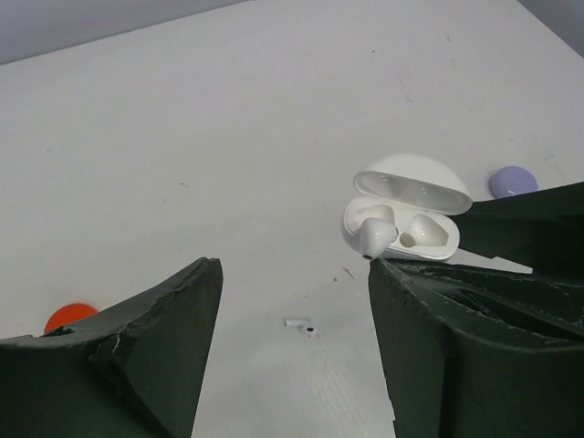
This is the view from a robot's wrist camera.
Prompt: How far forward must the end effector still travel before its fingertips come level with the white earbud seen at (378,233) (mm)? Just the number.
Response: 7

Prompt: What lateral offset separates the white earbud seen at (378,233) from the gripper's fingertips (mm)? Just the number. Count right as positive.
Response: 34

